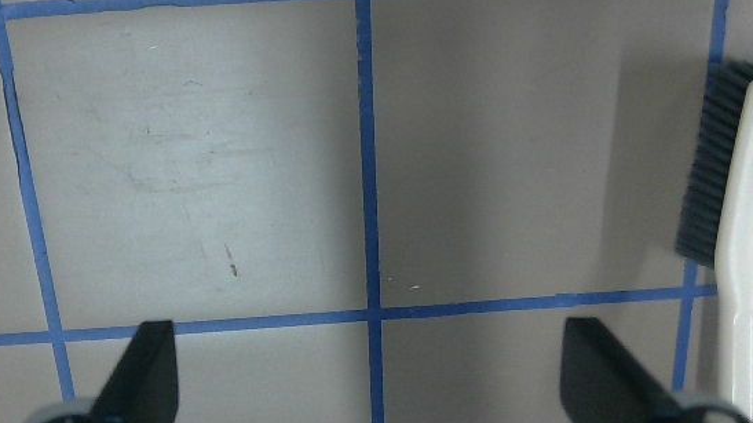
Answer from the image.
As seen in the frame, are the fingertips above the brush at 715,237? no
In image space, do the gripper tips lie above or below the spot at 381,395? above
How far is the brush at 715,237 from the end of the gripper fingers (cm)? 41.8
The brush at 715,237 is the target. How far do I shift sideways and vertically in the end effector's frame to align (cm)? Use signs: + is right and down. (27.0, 7.5)
